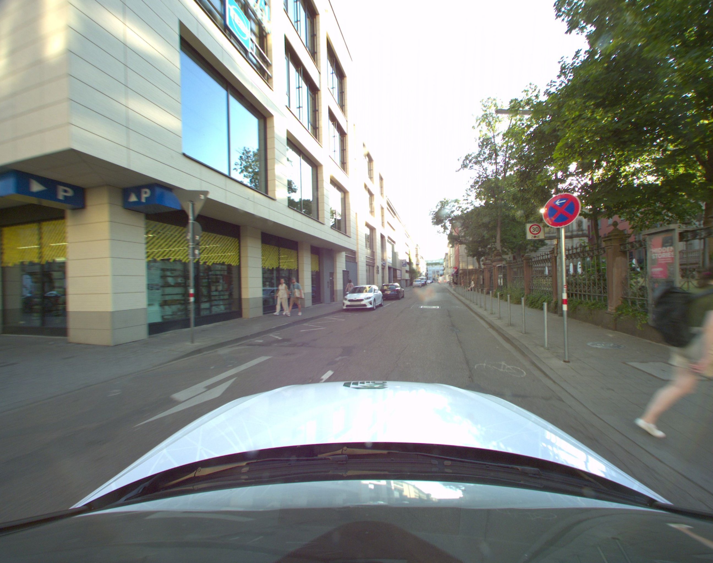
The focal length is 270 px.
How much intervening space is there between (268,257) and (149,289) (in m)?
6.02

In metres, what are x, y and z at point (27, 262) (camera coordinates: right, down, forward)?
(-10.00, -0.50, 8.00)

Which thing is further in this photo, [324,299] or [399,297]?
[399,297]

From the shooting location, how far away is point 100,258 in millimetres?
6518

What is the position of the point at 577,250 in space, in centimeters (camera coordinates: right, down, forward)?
(710, -97, 877)

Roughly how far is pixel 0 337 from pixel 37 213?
12.2 feet

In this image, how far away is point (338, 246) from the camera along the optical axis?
1830 centimetres

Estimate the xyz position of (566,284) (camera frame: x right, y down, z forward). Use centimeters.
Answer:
(768, 18, 1000)

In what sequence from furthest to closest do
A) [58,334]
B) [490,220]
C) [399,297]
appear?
[490,220] > [399,297] > [58,334]

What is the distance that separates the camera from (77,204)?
20.9 feet

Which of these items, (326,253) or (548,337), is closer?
(548,337)

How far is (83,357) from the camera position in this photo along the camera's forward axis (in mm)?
5478

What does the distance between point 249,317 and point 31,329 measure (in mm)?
6054

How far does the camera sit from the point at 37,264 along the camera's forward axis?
770cm

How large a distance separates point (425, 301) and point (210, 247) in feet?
48.1

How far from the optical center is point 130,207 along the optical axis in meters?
6.61

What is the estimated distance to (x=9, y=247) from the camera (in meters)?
8.22

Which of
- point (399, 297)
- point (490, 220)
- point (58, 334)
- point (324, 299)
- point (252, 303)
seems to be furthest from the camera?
point (490, 220)

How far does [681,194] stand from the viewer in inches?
206

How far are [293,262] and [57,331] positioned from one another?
375 inches

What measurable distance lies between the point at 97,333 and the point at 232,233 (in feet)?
17.7

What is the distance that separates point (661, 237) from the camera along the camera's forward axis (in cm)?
523

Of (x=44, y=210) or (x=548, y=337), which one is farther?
(x=44, y=210)
